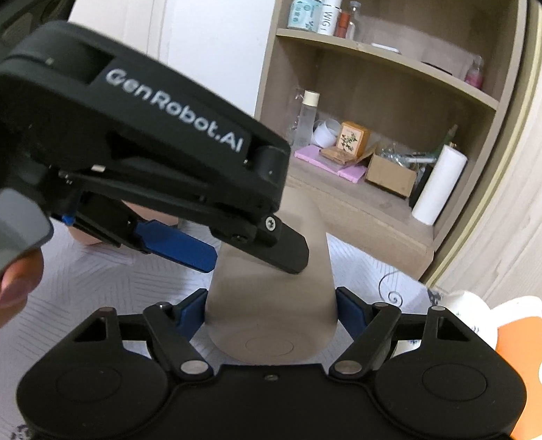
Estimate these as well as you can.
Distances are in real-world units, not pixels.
Judging from the image, how far is the point at x=448, y=46 from the point at x=130, y=245? A rough figure will do. -> Around 81 centimeters
is the point at x=384, y=244 closer than 30 centimeters to the camera
(yes/no) -> No
Is the point at x=130, y=245 nearer to the camera than the point at x=448, y=46, or the other way round? -> The point at x=130, y=245
If you measured straight from the point at x=283, y=91 to the point at x=325, y=339 with a ruler, what would you get? A rough figure will do. -> Around 62 centimeters
What's the distance to the point at x=325, y=339 from the camera position? A rough figure will do. -> Around 11 centimeters
